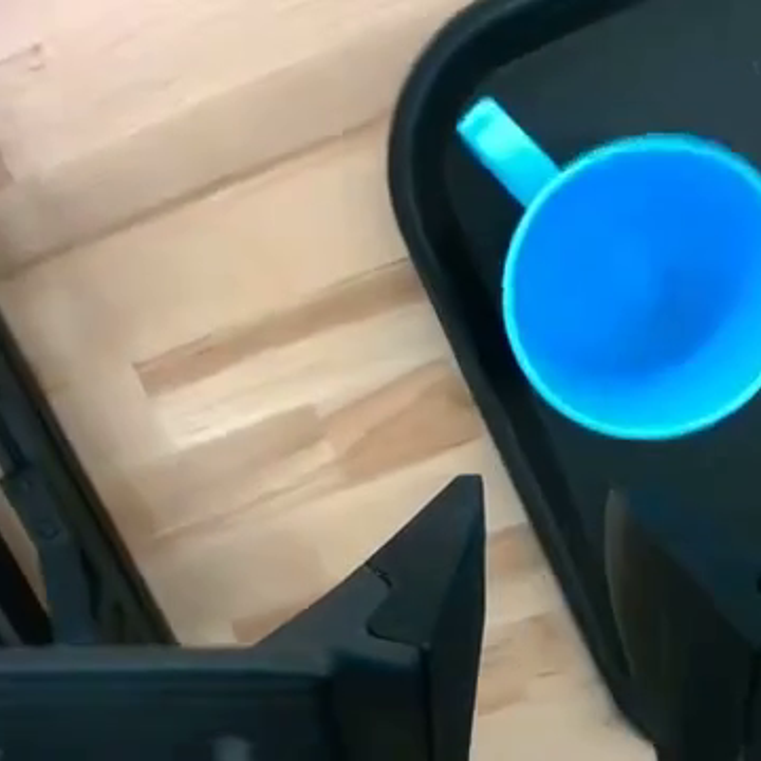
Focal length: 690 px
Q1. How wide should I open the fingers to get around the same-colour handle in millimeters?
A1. 15 millimetres

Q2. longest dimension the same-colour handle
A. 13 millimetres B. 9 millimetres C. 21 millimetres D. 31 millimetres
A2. D. 31 millimetres

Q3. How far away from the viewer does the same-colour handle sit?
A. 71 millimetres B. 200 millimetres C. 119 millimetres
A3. B. 200 millimetres

